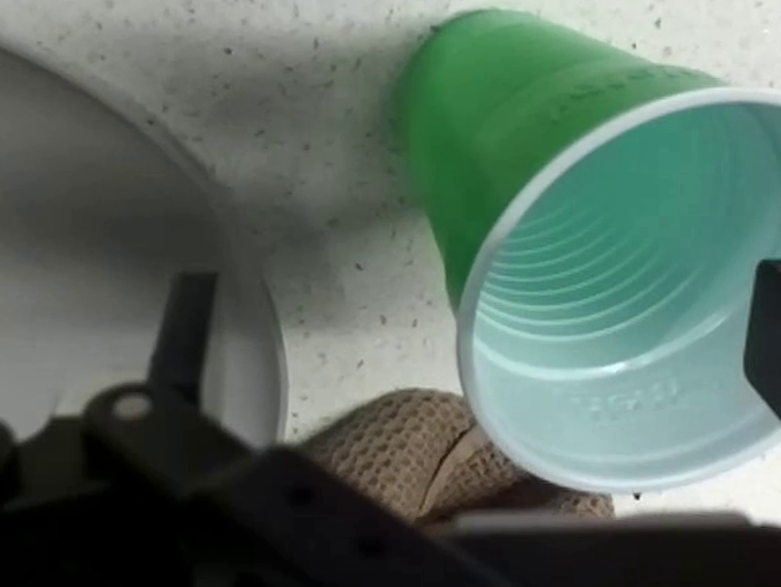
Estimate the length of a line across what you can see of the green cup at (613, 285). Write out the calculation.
Actual span ≈ 8.8 cm
Edges: (553, 481), (680, 69)
Apparent span = sqrt((680 - 553)^2 + (481 - 69)^2) = 431 px
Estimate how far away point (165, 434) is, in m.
0.11
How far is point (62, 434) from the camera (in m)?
0.12
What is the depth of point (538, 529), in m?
0.09
